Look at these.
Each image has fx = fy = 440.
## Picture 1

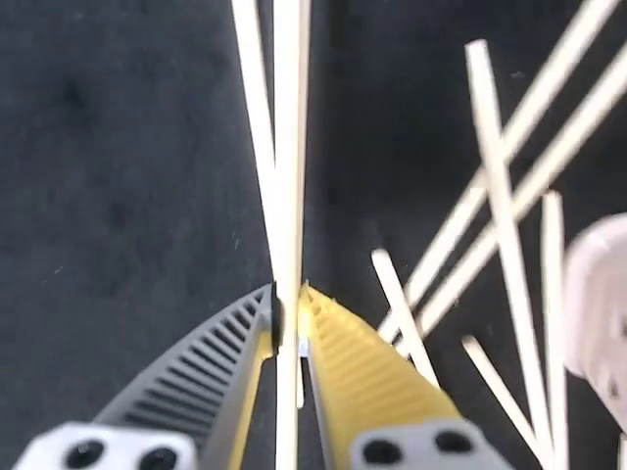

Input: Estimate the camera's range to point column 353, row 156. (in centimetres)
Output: Estimated at 14 cm.
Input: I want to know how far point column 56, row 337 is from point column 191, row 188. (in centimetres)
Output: They're about 9 cm apart.
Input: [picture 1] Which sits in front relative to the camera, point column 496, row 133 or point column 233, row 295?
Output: It looks like point column 496, row 133 is nearer.
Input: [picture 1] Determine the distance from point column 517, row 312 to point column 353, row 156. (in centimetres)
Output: Estimated: 9 cm.
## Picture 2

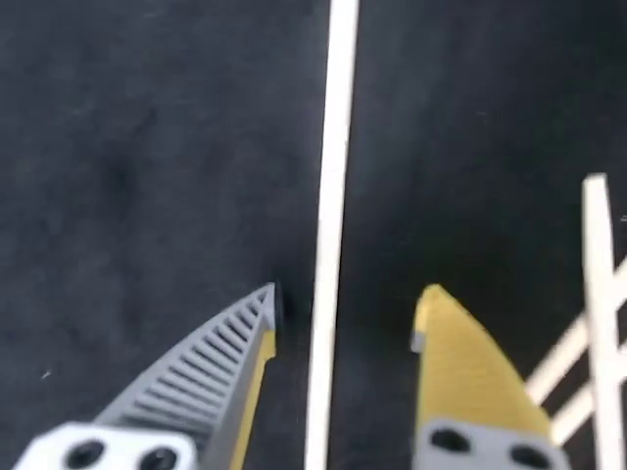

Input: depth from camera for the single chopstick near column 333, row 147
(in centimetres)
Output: Maybe 10 cm.
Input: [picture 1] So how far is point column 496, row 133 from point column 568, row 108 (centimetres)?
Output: Around 2 cm.
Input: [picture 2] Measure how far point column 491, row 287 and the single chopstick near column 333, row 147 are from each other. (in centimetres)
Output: My estimate is 5 cm.
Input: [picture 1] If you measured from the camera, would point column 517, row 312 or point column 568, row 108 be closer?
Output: Point column 568, row 108.
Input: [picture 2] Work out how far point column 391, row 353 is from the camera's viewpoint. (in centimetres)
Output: Point column 391, row 353 sits about 12 cm away.
